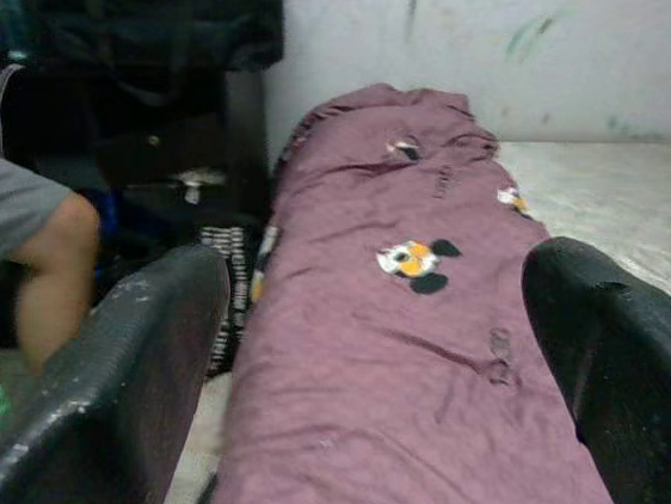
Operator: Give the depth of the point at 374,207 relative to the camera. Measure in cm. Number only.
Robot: 89.0
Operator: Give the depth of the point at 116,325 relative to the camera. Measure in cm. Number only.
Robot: 6.7
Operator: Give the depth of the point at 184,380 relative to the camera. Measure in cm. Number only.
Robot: 8.3
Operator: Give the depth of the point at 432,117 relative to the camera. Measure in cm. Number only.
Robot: 119.2
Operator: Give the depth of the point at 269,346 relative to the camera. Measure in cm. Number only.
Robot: 59.4
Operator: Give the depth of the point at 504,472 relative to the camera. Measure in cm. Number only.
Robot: 42.1
